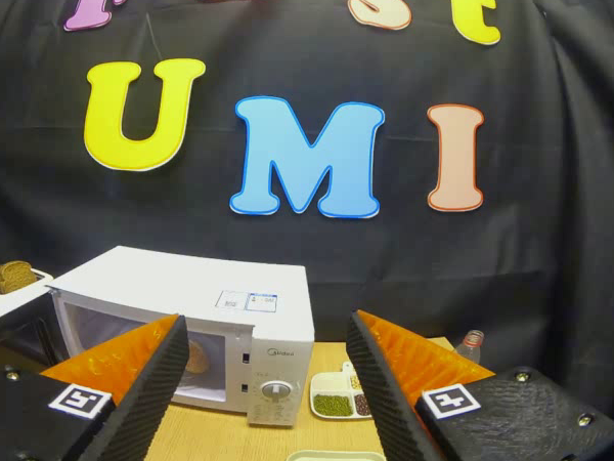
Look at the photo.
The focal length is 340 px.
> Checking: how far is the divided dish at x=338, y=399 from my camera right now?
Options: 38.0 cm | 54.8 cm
54.8 cm
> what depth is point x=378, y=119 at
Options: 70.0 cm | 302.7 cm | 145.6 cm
70.0 cm
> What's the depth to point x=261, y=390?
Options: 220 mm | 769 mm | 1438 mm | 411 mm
411 mm
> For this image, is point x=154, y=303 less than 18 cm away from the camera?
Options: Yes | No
No
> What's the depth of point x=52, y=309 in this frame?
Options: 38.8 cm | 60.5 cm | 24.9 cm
38.8 cm
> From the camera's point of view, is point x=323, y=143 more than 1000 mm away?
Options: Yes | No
No
